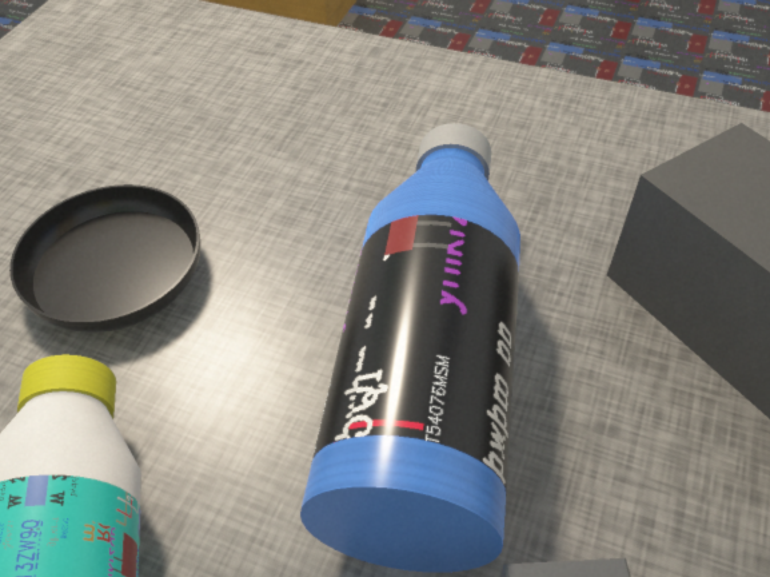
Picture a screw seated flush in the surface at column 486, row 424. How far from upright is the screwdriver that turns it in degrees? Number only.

46

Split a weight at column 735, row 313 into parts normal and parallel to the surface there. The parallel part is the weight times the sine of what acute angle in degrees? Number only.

90

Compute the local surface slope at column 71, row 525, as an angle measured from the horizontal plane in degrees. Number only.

32

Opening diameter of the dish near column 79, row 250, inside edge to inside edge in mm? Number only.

74

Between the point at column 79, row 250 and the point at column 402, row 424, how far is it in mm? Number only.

187

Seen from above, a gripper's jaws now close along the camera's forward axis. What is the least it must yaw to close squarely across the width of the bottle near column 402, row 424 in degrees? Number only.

81

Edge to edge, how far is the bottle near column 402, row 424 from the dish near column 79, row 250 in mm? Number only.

70

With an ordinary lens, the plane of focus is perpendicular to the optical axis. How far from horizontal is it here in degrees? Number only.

40

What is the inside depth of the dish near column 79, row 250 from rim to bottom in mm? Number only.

11

